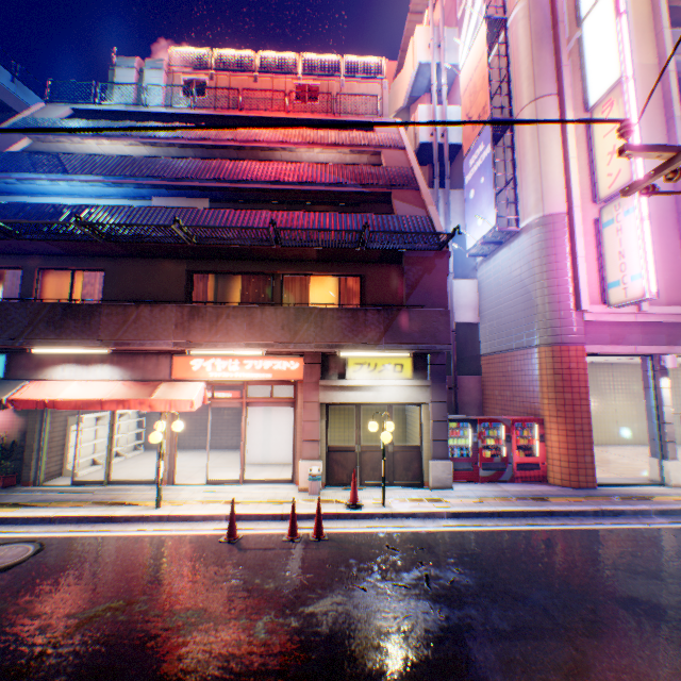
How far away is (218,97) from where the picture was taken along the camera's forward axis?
60.3ft

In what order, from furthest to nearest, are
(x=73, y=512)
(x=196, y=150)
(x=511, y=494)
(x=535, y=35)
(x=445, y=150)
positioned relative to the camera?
(x=445, y=150)
(x=196, y=150)
(x=535, y=35)
(x=511, y=494)
(x=73, y=512)

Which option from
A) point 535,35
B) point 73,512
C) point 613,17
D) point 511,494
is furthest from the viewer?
point 535,35

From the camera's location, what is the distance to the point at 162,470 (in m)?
8.88

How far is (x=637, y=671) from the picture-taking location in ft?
13.4

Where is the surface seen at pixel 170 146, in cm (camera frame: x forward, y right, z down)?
(1485, -740, -847)

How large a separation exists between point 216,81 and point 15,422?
61.4 ft

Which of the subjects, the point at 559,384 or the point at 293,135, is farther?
the point at 293,135

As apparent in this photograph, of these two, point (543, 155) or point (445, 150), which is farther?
point (445, 150)

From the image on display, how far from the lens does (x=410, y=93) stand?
20531mm

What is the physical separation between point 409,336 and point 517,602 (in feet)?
20.8

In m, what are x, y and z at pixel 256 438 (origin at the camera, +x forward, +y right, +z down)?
(13.63, -3.34, 3.94)

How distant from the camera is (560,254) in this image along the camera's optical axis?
11.5 meters

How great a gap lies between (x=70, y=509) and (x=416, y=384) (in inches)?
388

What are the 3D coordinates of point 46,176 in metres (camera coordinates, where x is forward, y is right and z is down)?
(12.26, -10.59, -5.92)

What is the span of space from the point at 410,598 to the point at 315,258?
9161mm

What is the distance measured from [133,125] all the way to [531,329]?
1923 centimetres

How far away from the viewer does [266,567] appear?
20.8ft

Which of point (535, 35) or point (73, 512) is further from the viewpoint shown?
point (535, 35)

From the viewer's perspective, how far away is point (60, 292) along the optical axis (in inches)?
449

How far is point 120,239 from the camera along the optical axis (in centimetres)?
979

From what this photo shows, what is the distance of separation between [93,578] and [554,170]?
54.6ft

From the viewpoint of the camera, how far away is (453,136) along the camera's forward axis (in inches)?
685
